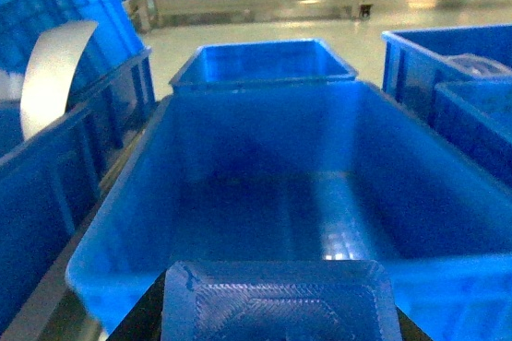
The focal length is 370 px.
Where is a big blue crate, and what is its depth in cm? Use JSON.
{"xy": [212, 267], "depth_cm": 6.9}
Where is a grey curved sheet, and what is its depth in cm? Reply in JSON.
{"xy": [50, 68], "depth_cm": 53.1}
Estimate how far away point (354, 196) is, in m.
0.568
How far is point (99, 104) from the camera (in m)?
0.664
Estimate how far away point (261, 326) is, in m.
0.064
